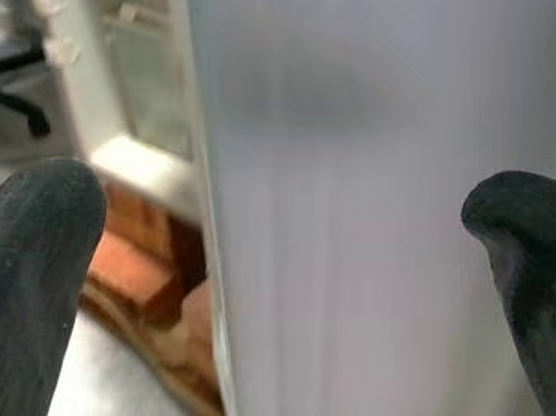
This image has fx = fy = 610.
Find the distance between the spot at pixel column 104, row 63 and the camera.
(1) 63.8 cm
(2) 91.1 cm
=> 2
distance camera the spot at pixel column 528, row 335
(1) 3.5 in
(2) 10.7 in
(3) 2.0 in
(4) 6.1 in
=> 1
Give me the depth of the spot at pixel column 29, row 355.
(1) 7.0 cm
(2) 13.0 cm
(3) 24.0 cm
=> 1
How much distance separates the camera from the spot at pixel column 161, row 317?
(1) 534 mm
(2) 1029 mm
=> 2
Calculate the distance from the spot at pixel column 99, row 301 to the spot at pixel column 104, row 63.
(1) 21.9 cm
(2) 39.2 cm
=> 2
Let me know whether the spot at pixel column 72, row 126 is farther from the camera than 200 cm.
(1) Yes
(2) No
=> 2
